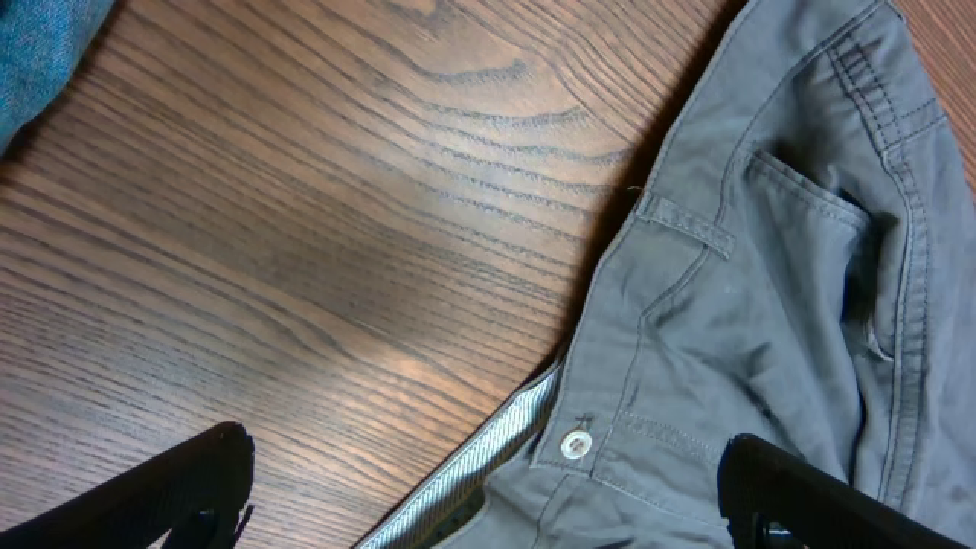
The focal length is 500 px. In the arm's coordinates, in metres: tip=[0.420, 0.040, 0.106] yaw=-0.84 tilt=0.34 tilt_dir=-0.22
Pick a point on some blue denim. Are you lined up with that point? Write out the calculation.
Blue denim: pixel (49, 28)
Spot straight below the gripper: (408, 290)
Error right in the image ≈ -0.095 m
Error up in the image ≈ 0.085 m
Image right, in the arm's axes = (cos(yaw), sin(yaw)) = (cos(-0.84), sin(-0.84)) = (0.667, -0.745)
Image up, in the arm's axes = (-sin(yaw), cos(yaw)) = (0.745, 0.667)
Move = error right · image right + error up · image up = -0.095 · (0.667, -0.745) + 0.085 · (0.745, 0.667) = (0.000, 0.127) m
New position = tip + move = (0.420, 0.040) + (0.000, 0.127) = (0.420, 0.167) m
Distance to move = √(0.000² + 0.127²) = 0.127 m
Lined up (within 0.02 m)? 0.127 ≥ 0.02, so no
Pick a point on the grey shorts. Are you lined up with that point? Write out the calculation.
Grey shorts: pixel (778, 327)
Spot straight below the gripper: (408, 290)
Error right in the image ≈ 0.184 m
Error up in the image ≈ -0.030 m
Image right, in the arm's axes = (cos(yaw), sin(yaw)) = (cos(-0.84), sin(-0.84)) = (0.667, -0.745)
Image up, in the arm's axes = (-sin(yaw), cos(yaw)) = (0.745, 0.667)
Move = error right · image right + error up · image up = 0.184 · (0.667, -0.745) + (-0.030) · (0.745, 0.667) = (0.100, -0.157) m
New position = tip + move = (0.420, 0.040) + (0.100, -0.157) = (0.520, -0.117) m
Distance to move = √(0.100² + (-0.157)²) = 0.186 m
Lined up (within 0.02 m)? 0.186 ≥ 0.02, so no
